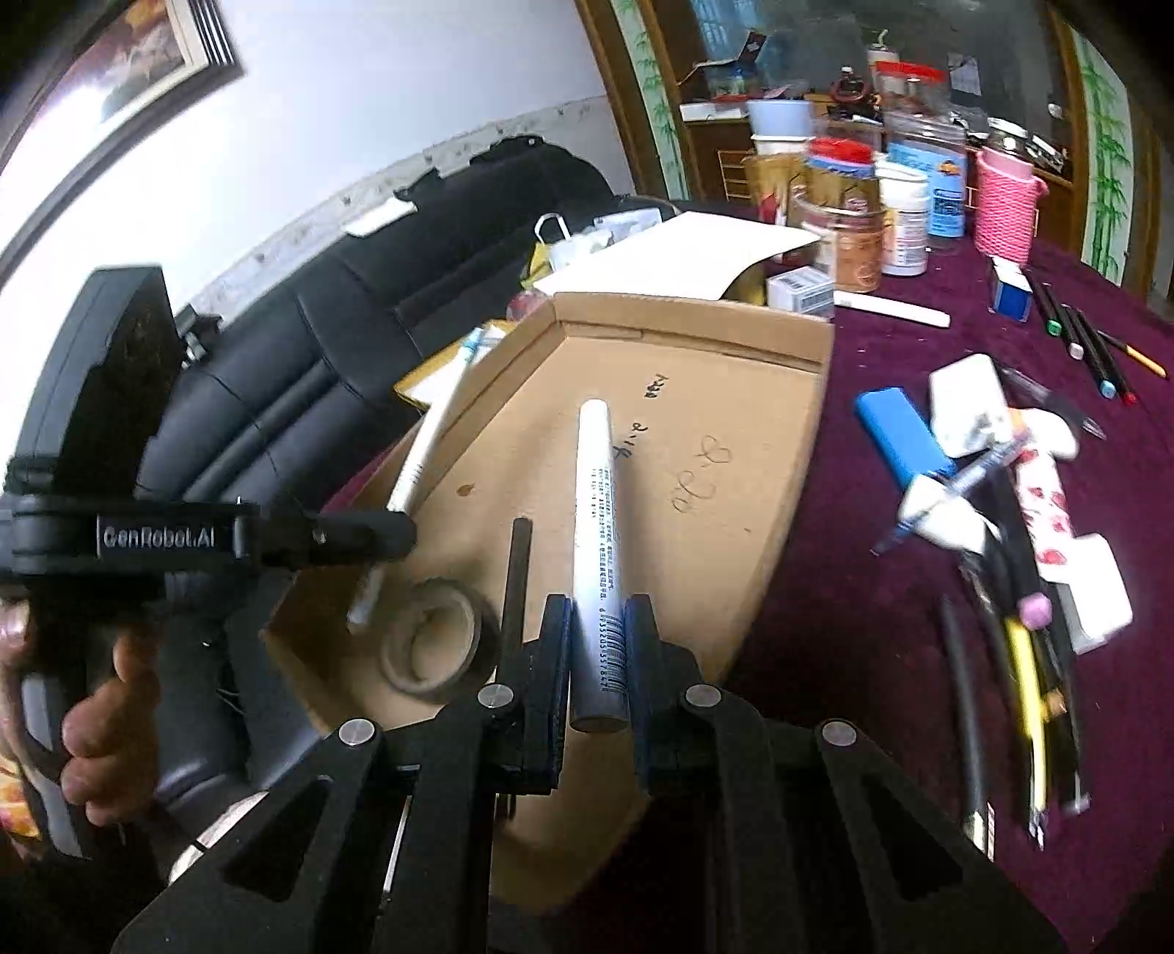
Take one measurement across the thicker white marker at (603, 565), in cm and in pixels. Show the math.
Physical span ≈ 1.4 cm
Endpoints: (573, 565), (621, 565)
Span in the image = 621 − 573 = 48 px
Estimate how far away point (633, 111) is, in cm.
117.5
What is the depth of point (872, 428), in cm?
21.1
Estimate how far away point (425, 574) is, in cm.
22.4
